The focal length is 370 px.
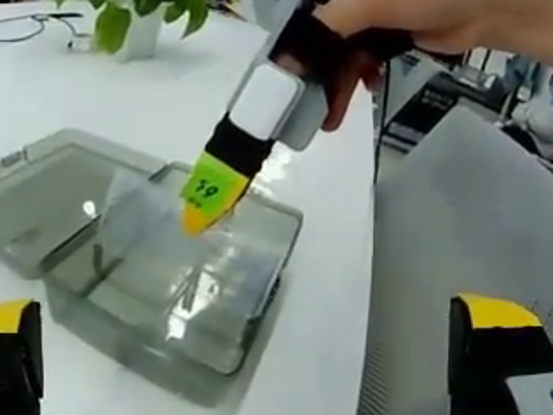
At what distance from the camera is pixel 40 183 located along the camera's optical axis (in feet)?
0.807

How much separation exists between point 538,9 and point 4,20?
104.5 cm

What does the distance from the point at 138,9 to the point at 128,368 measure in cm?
62.4

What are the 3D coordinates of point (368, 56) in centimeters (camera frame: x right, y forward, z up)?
(5.6, 19.8, 8.6)

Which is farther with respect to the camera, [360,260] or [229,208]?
[360,260]

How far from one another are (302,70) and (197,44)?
0.905 meters

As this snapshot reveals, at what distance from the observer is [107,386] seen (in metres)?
0.170

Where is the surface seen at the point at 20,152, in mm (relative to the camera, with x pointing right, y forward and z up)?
(-215, 253, 38)

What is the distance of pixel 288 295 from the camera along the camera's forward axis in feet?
0.917

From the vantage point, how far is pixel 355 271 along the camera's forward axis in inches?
12.95

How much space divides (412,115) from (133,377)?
10.352 feet

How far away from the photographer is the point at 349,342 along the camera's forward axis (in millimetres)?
256

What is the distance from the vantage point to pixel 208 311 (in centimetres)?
24.0

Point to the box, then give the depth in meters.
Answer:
[149, 356], 0.167 meters

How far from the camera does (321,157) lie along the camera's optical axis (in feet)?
1.715

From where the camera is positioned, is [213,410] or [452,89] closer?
[213,410]

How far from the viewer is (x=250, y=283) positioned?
27.6 centimetres
